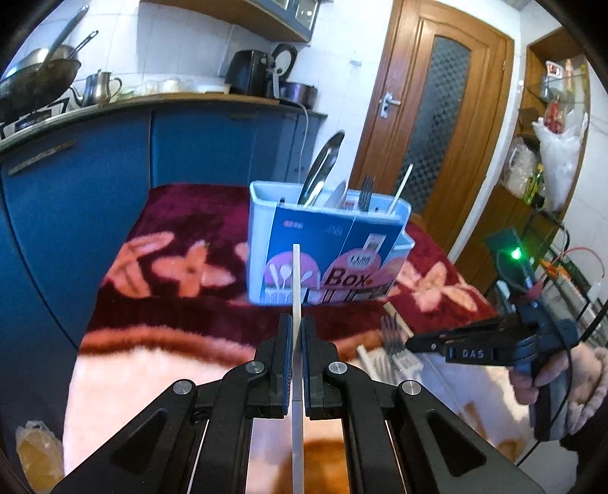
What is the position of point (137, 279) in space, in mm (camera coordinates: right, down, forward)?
(-196, 23, 236)

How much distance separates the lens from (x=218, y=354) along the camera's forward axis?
7.15 inches

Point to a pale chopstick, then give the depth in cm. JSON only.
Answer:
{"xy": [296, 281], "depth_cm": 13.7}

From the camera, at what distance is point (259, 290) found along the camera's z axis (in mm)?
235

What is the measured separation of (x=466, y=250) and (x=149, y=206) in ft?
5.363

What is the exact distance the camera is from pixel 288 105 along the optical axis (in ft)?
3.531

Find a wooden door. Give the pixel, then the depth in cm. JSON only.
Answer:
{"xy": [429, 144], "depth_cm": 117.1}

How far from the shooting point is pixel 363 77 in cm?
110.9

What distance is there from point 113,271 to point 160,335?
0.428ft

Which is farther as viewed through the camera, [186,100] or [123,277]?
[186,100]

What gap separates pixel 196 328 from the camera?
19.7 cm

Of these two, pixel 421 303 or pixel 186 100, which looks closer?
pixel 421 303

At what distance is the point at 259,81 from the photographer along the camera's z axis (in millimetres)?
889

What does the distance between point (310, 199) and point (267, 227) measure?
0.237 feet

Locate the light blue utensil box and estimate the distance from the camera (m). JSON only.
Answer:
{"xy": [327, 251], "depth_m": 0.209}

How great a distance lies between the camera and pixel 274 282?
0.746 ft

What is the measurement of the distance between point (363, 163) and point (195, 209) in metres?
1.308

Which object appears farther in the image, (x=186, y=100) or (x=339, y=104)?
(x=339, y=104)

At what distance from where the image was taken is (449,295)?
0.314m

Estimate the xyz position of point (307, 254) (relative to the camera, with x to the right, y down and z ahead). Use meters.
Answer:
(0.008, -0.005, 0.208)
